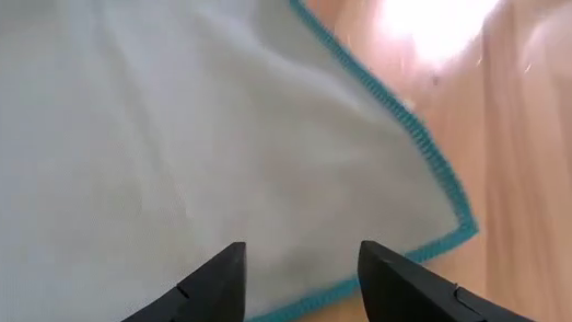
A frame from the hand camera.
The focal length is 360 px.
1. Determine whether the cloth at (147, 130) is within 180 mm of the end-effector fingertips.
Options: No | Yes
Yes
